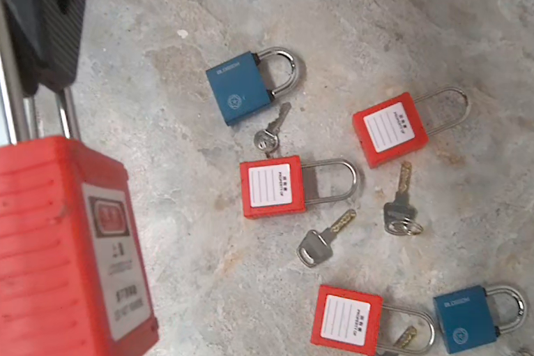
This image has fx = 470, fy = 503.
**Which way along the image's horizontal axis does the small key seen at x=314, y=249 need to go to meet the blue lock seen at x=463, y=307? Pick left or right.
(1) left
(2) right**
2

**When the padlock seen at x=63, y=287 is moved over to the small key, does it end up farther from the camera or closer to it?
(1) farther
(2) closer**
1

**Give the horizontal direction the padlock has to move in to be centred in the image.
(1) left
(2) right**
2

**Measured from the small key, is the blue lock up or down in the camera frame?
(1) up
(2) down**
2

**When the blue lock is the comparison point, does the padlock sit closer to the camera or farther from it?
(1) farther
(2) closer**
2

